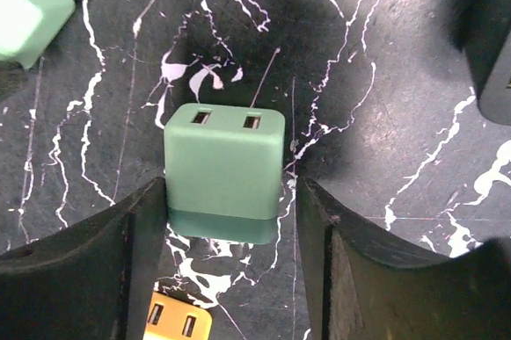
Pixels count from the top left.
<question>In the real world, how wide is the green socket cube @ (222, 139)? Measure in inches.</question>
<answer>approximately 1.6 in</answer>
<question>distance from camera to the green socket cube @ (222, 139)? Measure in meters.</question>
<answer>approximately 0.125 m</answer>
